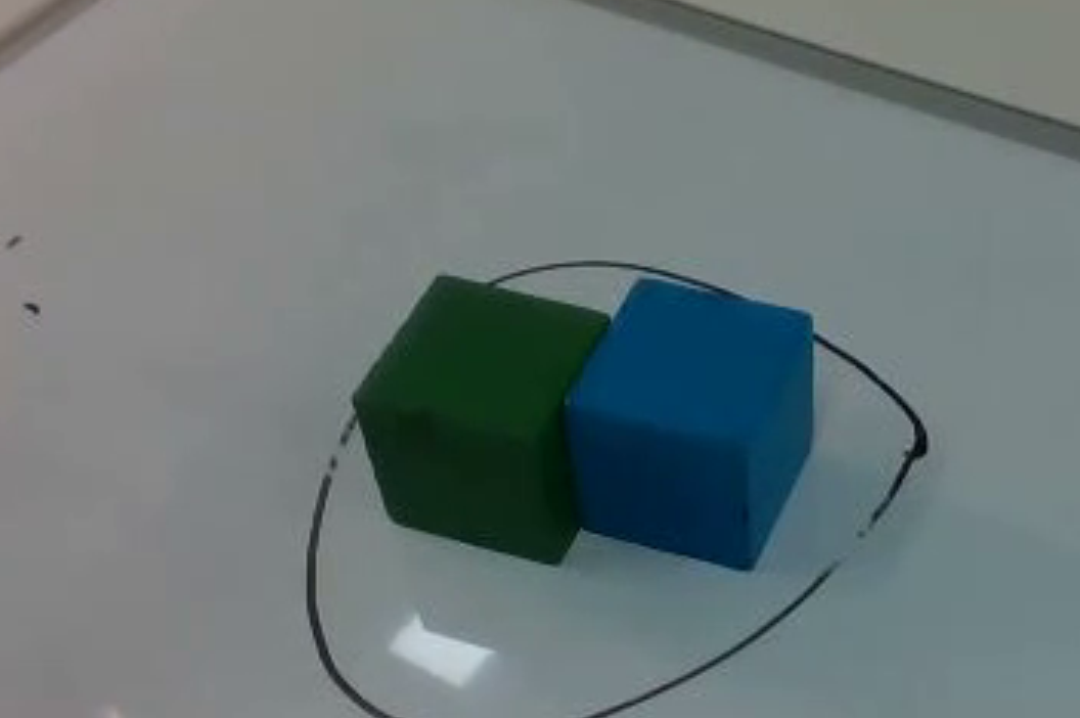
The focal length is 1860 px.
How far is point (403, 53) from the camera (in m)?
0.65
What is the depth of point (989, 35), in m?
0.66
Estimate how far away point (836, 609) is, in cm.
48.3
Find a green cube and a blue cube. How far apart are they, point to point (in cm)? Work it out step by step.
Green cube: at (458, 409), depth ≈ 45.8 cm
Blue cube: at (691, 397), depth ≈ 45.9 cm
Difference across the image ≈ 5.7 cm
Depth difference = 45.9 - 45.8 = 0.1 cm
Distance = √(difference across the image² + depth difference²) = √(5.7² + 0.1²) = 5.7 cm
